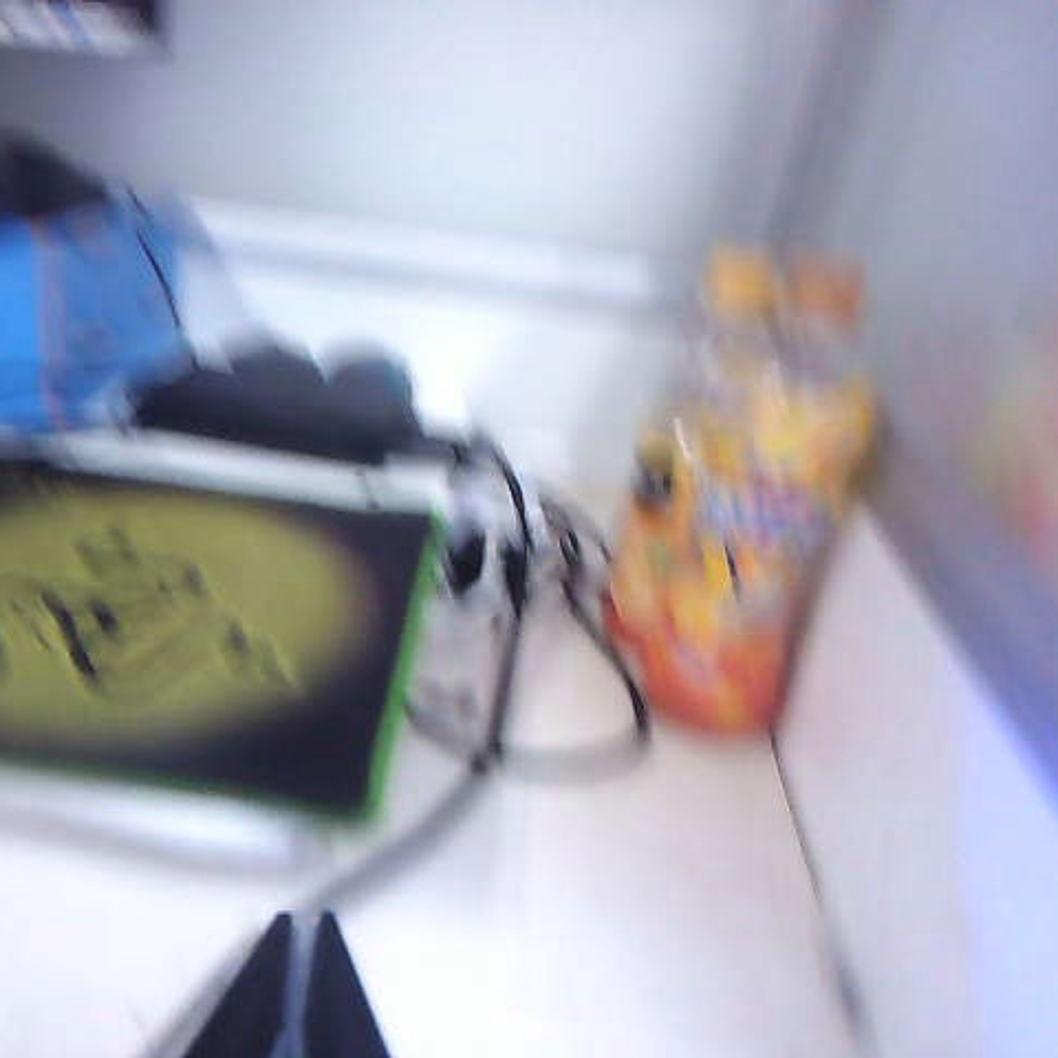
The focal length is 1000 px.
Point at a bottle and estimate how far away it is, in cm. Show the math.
Location: (752, 439)
Endpoints: (663, 712), (810, 264)
Apparent size = √((810 - 663)² + (712 - 264)²) = 472 px
Physical size ≈ 21.4 cm
Depth = focal length × physical size / apparent size = 1000 × 21.4 / 472 = 45.3 cm
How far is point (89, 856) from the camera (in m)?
0.37
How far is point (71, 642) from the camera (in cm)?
38.9
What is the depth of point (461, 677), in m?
0.50
